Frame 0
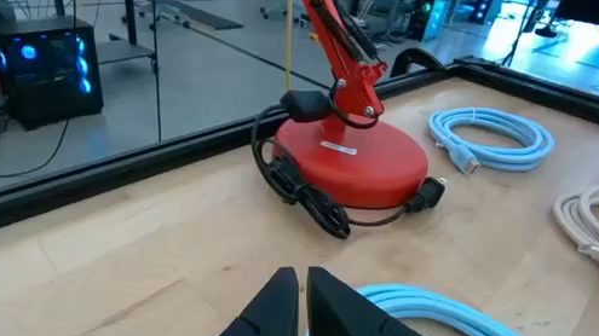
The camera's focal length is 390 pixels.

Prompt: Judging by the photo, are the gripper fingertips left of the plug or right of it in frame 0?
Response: left

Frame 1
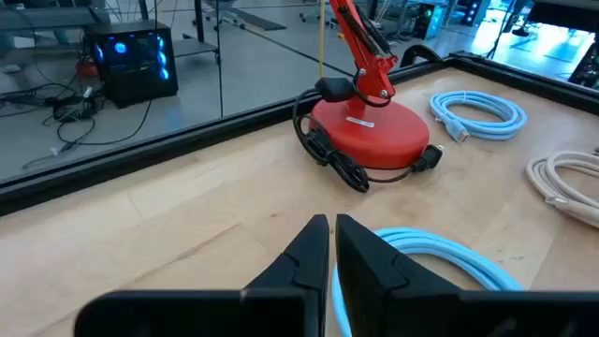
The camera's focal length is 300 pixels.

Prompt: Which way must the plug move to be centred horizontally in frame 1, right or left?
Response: left

